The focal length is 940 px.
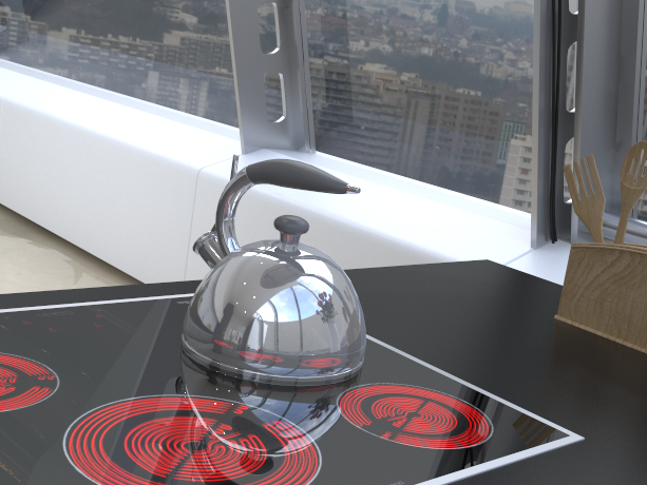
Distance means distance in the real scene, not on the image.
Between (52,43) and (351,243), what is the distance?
134 inches

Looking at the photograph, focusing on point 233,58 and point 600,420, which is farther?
point 233,58

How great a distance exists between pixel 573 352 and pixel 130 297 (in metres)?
0.61

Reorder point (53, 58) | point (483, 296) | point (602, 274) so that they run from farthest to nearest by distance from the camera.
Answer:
1. point (53, 58)
2. point (483, 296)
3. point (602, 274)

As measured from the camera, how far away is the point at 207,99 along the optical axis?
15.2 ft

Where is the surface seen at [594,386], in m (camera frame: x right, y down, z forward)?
(0.34, 0.18, 1.18)

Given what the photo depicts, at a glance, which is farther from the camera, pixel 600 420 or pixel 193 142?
pixel 193 142

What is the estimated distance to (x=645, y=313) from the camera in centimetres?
136

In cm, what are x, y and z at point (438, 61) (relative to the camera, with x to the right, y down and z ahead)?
(42, -66, 336)

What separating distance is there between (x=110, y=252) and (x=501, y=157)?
201cm

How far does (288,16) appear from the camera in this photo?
12.8 feet

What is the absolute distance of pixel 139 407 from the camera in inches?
36.0

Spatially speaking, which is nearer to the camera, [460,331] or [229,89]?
[460,331]

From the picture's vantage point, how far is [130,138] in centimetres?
432

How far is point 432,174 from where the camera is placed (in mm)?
3564

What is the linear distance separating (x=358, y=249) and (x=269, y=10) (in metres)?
1.40

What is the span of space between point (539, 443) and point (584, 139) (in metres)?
1.92

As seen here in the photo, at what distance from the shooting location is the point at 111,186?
4.38 m

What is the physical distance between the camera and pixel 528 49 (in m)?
3.03

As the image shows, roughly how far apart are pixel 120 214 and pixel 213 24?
3.23 ft

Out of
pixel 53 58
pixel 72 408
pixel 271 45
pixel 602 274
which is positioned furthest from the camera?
pixel 53 58

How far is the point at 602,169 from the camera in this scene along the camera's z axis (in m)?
2.83

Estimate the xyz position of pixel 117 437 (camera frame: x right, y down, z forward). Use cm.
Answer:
(-18, 17, 85)
